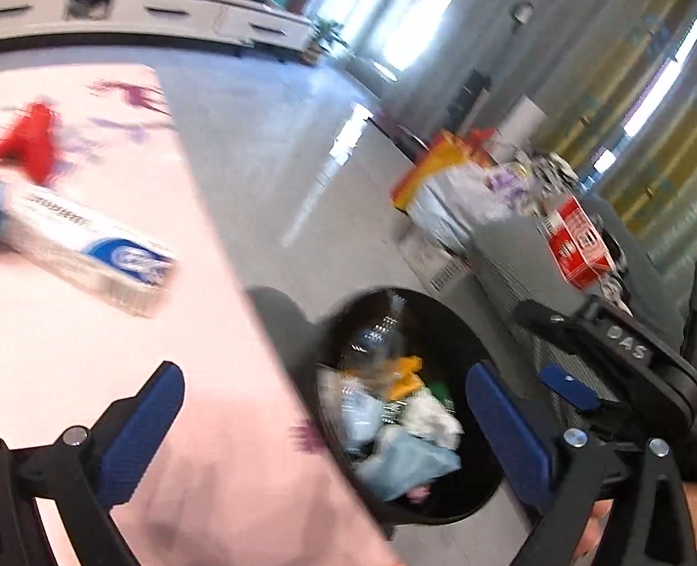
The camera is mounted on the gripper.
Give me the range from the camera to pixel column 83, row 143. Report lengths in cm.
24.5
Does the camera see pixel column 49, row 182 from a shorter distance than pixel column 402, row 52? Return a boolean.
True
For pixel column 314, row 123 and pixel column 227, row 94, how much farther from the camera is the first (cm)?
20.2
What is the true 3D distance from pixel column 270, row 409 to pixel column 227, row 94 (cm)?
147.9
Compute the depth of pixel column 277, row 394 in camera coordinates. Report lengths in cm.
22.0
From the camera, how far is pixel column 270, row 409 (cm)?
21.1
